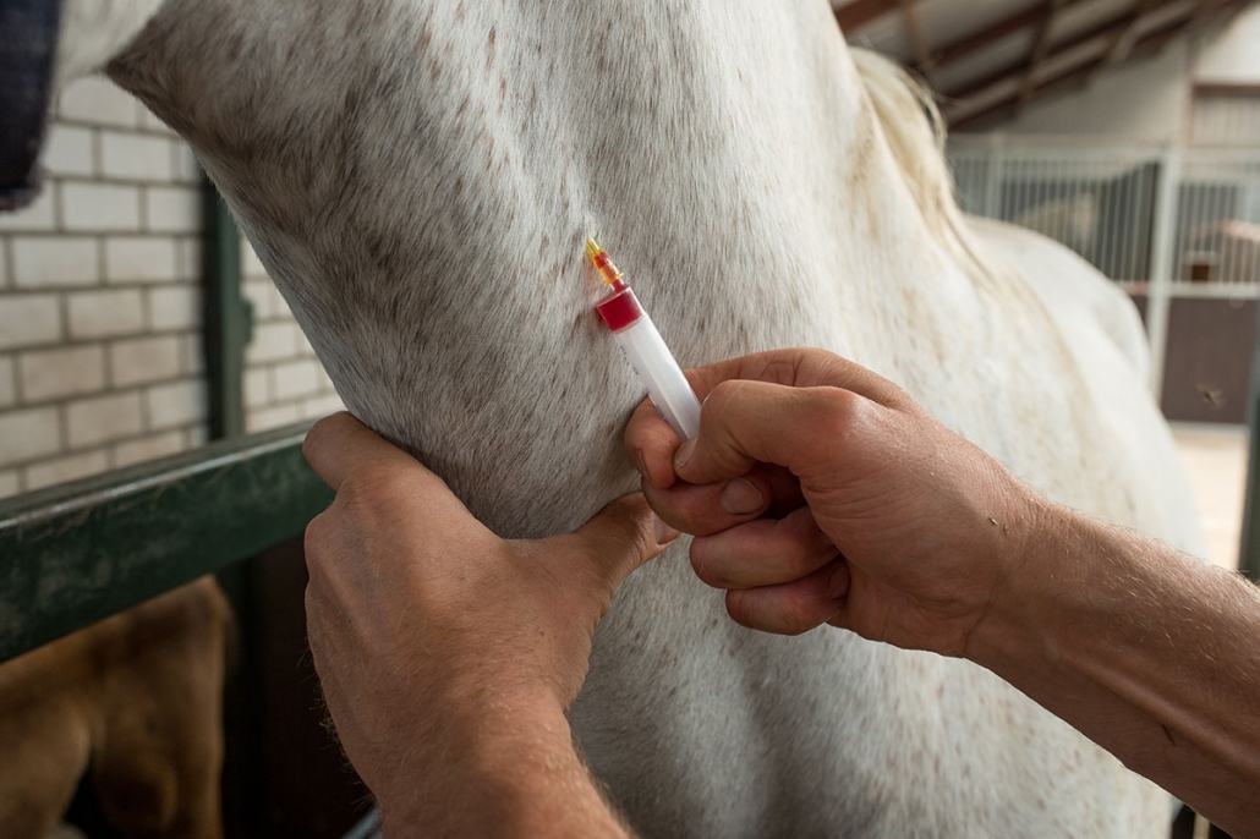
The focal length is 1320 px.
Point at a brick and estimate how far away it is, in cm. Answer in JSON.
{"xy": [54, 261], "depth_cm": 303.6}
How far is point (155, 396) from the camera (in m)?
3.449
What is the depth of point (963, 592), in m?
1.244
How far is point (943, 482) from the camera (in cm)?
119.8
